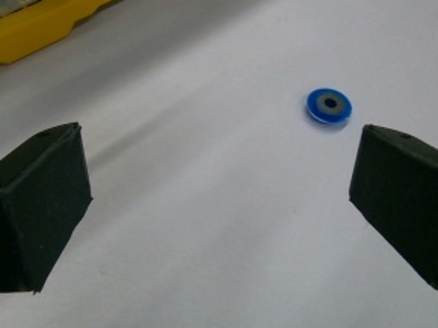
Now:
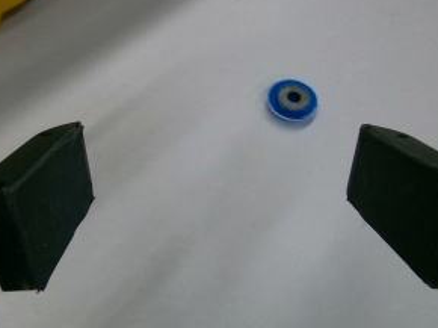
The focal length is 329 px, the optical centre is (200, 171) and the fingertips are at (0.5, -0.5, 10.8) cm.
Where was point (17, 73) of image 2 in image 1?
[84, 73]
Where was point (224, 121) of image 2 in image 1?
[267, 122]
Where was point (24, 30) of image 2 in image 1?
[92, 37]
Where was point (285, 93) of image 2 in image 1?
[323, 100]
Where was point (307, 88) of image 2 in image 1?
[342, 96]
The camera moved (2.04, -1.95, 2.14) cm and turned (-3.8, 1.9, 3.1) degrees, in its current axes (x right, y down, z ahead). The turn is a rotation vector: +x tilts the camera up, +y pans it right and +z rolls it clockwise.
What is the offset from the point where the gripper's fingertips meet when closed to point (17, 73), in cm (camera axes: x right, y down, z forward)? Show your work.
In image 1: (84, 73)
Lens distortion: small
With the camera's turn undone = (84, 73) rotated by (3.8, -1.9, -3.1) degrees = (63, 54)
Shift in x = 63 − 17 = 46 px
Pixels from centre = 63 − 200 = -137 px
Depth = (focal length × move right − pixels from centre × move ahead) / shift = (329 × 2.04 − (-137) × 2.14) / 46 = (671.16 − (-293.18)) / 46 = 964.34 / 46 = 21.0 cm
Right of the camera = (x − centre x) × depth / focal length = (17 − 200) × 21.0 / 329 = -11.7 cm
Down from the camera = (y − centre y) × depth / focal length = (73 − 171) × 21.0 / 329 = -6.3 cm
Offset = (right, down, depth) − fingertips = (-11.7, -6.3, 21.0) − (0.5, -0.5, 10.8) = (-12.2, -5.8, 10.2) cm
Between the fingers? no
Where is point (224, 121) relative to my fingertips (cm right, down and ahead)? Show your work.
In image 1: (267, 122)
Lens distortion: small
With the camera's turn undone = (267, 122) rotated by (3.8, -1.9, -3.1) degrees = (253, 97)
Shift in x = 253 − 224 = 29 px
Pixels from centre = 253 − 200 = 53 px
Depth = (focal length × move right − pixels from centre × move ahead) / shift = (329 × 2.04 − 53 × 2.14) / 29 = (671.16 − 113.42) / 29 = 557.74 / 29 = 19.2 cm
Right of the camera = (x − centre x) × depth / focal length = (224 − 200) × 19.2 / 329 = 1.4 cm
Down from the camera = (y − centre y) × depth / focal length = (121 − 171) × 19.2 / 329 = -2.9 cm
Offset = (right, down, depth) − fingertips = (1.4, -2.9, 19.2) − (0.5, -0.5, 10.8) = (0.9, -2.4, 8.4) cm
Between the fingers? no
